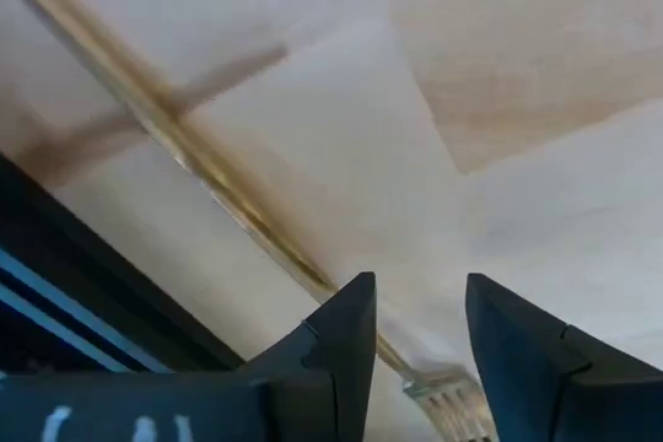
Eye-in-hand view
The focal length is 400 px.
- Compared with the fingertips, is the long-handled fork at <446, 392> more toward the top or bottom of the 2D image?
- Bottom
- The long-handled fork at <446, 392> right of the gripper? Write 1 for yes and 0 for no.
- 1
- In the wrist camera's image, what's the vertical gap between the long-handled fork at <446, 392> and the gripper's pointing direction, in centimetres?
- Down: 8.0cm
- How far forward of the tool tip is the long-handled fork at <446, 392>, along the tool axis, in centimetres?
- 5.0cm
